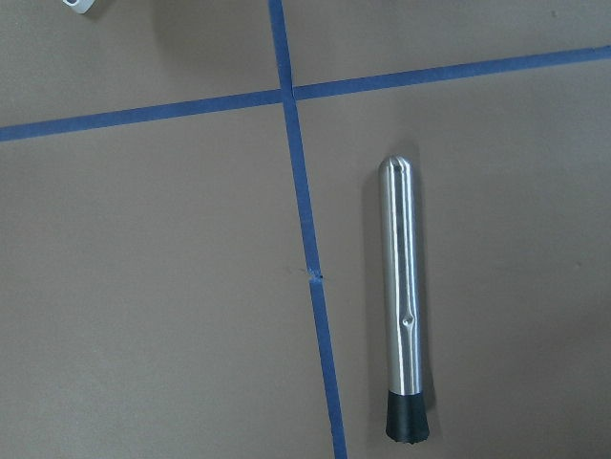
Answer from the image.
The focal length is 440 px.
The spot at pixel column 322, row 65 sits thirty-two centimetres from the camera.
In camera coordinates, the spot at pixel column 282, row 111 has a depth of thirty-three centimetres.
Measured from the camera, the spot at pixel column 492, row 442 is thirty-six centimetres away.
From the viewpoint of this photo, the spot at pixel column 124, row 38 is thirty-two centimetres away.
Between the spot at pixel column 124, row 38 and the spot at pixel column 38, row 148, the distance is ten centimetres.
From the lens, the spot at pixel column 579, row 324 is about thirty-five centimetres away.
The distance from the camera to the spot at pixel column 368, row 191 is thirty-three centimetres.
